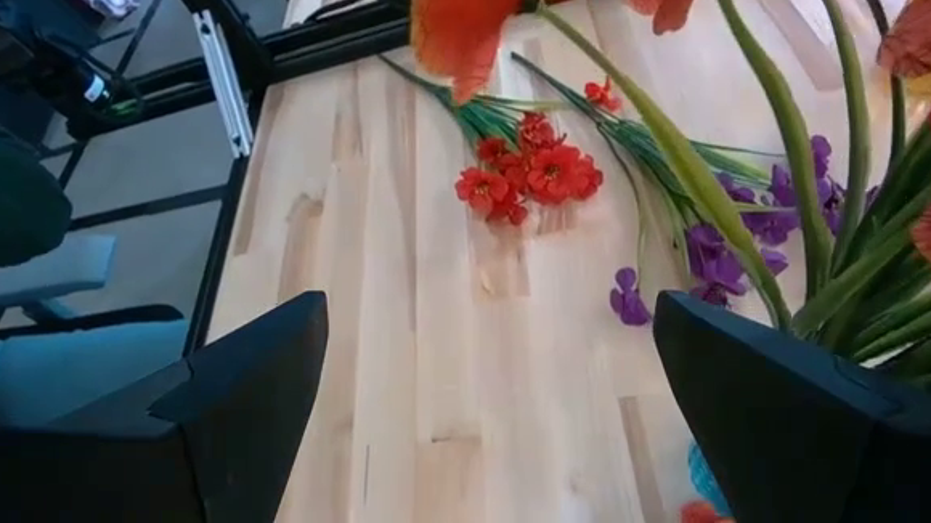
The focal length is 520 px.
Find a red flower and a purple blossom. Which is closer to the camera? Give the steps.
Red flower: at (483, 188), depth ≈ 39.2 cm
Purple blossom: at (626, 300), depth ≈ 34.4 cm
Comparison: 34.4 < 39.2
Closer to the camera: purple blossom
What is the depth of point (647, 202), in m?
0.387
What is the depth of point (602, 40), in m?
0.498
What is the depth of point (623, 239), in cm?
37.9
